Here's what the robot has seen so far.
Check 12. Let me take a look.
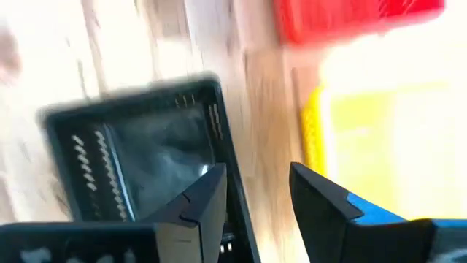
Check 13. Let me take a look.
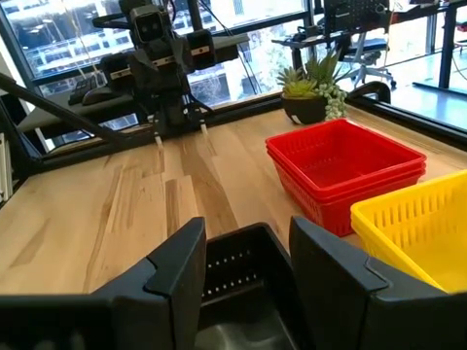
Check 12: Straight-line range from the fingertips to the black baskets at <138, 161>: 14.3 cm.
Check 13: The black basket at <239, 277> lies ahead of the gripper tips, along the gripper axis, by 13.5 cm.
